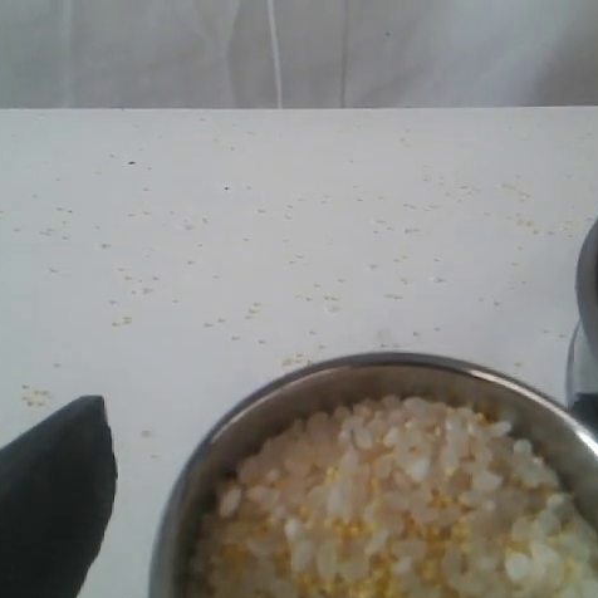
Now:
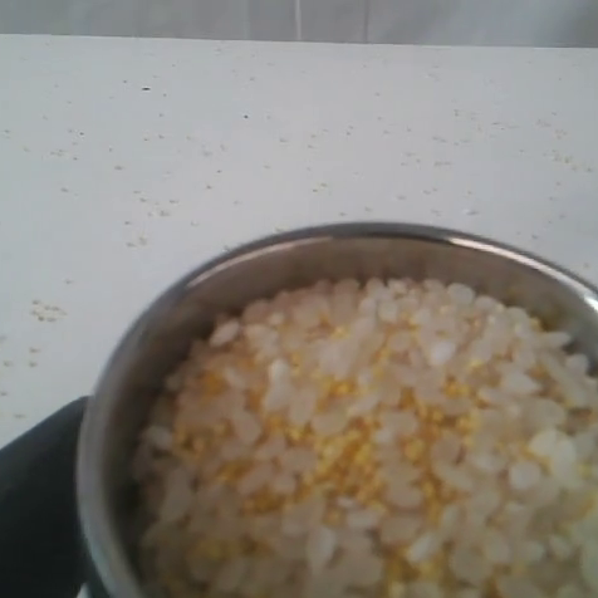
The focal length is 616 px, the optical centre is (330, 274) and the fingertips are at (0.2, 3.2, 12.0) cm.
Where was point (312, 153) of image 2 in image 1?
[289, 225]
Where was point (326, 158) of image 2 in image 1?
[302, 230]
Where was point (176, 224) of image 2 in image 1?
[159, 303]
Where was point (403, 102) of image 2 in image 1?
[377, 169]
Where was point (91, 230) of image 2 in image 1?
[78, 311]
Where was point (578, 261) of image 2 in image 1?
[537, 328]
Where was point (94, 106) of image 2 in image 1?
[82, 182]
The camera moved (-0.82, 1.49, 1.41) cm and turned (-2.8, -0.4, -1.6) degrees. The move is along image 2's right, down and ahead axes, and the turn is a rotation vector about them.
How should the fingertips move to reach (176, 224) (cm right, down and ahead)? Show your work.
Same point in image 1: (159, 303)
Lens distortion: small
With the camera's turn undone = (159, 303) rotated by (2.8, 0.4, 1.6) degrees = (163, 268)
Shift in y = 268 - 224 = 44 px
Pixels from centre = 268 - 274 = -6 px
Depth = (focal length * move down - pixels from centre * move ahead) / shift = (616 * 1.49 - (-6) * 1.41) / 44 = (917.84 - (-8.46)) / 44 = 926.3 / 44 = 21.1 cm
Right of the camera = (x - centre x) * depth / focal length = (176 - 330) * 21.1 / 616 = -5.3 cm
Down from the camera = (y - centre y) * depth / focal length = (224 - 274) * 21.1 / 616 = -1.7 cm
From the fingertips = (right, down, depth) - fingertips = (-5.3, -1.7, 21.1) - (0.2, 3.2, 12.0) = (-5.5, -4.9, 9.1) cm
Between the fingers? no
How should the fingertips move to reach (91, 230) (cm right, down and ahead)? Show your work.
Same point in image 1: (78, 311)
Lens distortion: small
With the camera's turn undone = (78, 311) rotated by (2.8, 0.4, 1.6) degrees = (83, 274)
Shift in y = 274 - 230 = 44 px
Pixels from centre = 274 - 274 = 0 px
Depth = (focal length * move down - pixels from centre * move ahead) / shift = (616 * 1.49 - 0 * 1.41) / 44 = (917.84 - 0) / 44 = 917.84 / 44 = 20.9 cm
Right of the camera = (x - centre x) * depth / focal length = (91 - 330) * 20.9 / 616 = -8.1 cm
Down from the camera = (y - centre y) * depth / focal length = (230 - 274) * 20.9 / 616 = -1.5 cm
From the fingertips = (right, down, depth) - fingertips = (-8.1, -1.5, 20.9) - (0.2, 3.2, 12.0) = (-8.3, -4.7, 8.9) cm
Between the fingers? no
